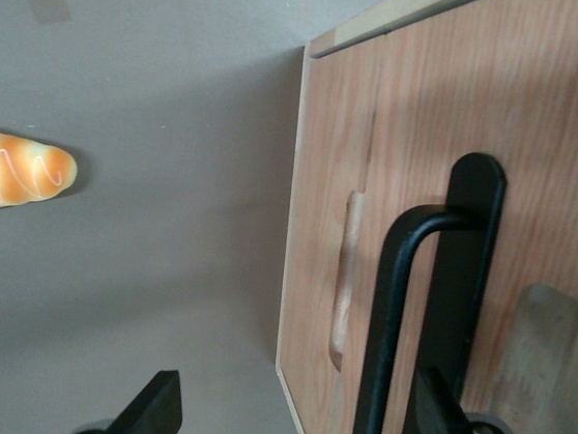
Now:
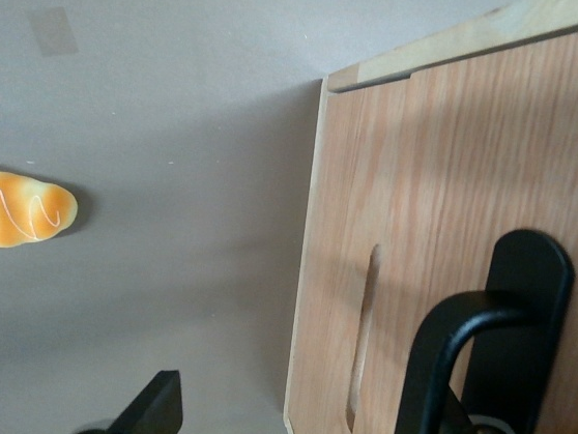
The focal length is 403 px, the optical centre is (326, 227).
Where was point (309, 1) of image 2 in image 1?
out of view
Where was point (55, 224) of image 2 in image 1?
[57, 183]
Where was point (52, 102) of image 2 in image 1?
[49, 68]
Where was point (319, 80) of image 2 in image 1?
[302, 47]
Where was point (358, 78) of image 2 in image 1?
[335, 41]
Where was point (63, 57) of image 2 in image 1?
[58, 25]
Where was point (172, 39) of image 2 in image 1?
[160, 8]
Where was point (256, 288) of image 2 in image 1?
[247, 246]
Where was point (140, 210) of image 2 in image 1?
[136, 172]
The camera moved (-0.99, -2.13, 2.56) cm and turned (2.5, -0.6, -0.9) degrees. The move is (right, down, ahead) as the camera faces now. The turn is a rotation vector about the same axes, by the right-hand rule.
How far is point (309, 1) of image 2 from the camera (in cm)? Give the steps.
Same point in image 1: out of view, so can't triangulate
Depth: about 32.5 cm
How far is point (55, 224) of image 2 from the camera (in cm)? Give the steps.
Same point in image 1: (57, 183)
Lens distortion: small
Without the rotation = (57, 183) rotated by (-2.5, 0.6, 0.9) degrees = (65, 197)
Parallax in y = 197 - 224 = -27 px
Pixels from centre = 197 - 227 = -30 px
Depth = (focal length * move down - pixels from centre * move ahead) / parallax = (403 * (-2.13) - (-30) * 2.56) / (-27) = (-858.39 - (-76.8)) / (-27) = -781.59 / (-27) = 28.9 cm
